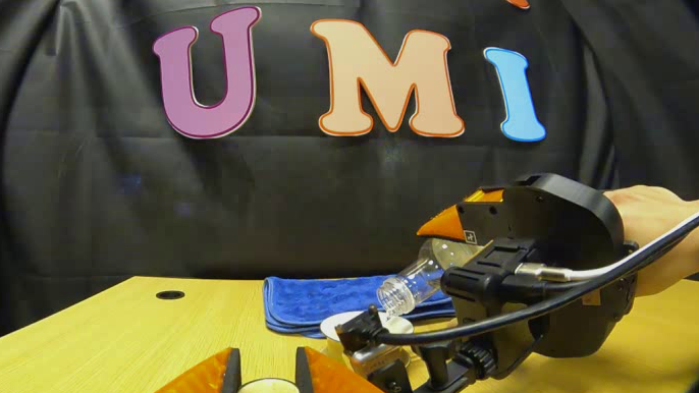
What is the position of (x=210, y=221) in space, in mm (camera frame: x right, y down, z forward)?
(-285, 58, 625)

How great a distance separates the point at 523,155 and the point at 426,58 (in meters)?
0.368

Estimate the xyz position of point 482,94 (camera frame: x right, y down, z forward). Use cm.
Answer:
(35.9, -29.6, 76.4)

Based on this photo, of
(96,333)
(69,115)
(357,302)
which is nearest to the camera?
(96,333)

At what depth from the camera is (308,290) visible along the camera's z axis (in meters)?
0.488

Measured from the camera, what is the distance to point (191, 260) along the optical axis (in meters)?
0.615

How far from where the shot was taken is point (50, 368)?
16.9cm

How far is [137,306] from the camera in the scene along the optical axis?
40.4 cm

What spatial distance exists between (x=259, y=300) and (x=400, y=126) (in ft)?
1.656

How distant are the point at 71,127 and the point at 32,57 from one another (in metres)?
0.249

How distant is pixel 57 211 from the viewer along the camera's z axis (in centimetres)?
47.5

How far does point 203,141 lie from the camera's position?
621 millimetres

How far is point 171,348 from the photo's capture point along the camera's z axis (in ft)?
0.931

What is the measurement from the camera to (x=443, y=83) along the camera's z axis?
29.21 inches

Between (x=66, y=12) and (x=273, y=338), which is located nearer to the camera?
(x=273, y=338)

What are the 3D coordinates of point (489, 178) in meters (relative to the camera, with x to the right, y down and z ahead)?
(0.349, -0.052, 0.754)

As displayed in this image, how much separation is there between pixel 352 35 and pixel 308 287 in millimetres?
635

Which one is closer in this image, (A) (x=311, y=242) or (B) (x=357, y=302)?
(B) (x=357, y=302)

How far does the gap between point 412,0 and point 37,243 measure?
1.144 metres

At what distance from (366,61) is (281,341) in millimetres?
662

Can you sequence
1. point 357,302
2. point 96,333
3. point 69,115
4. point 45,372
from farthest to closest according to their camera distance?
point 69,115 > point 357,302 > point 96,333 > point 45,372

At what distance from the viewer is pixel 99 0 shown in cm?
53.0
